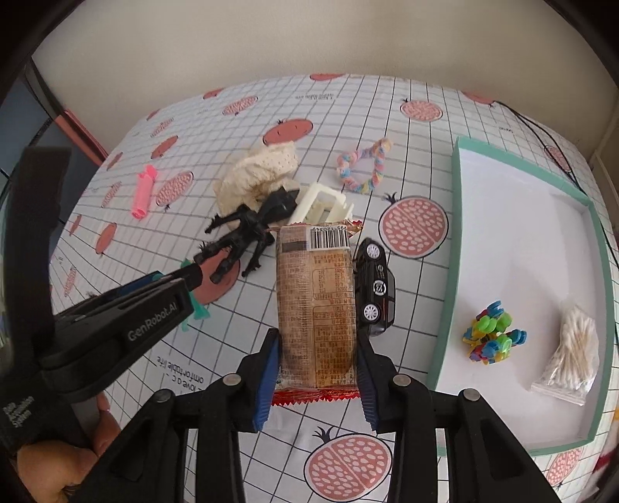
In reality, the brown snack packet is 3.7 centimetres wide.
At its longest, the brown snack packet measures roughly 7.9 centimetres.
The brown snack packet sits 11.0 centimetres from the camera.
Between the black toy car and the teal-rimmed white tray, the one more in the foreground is the black toy car.
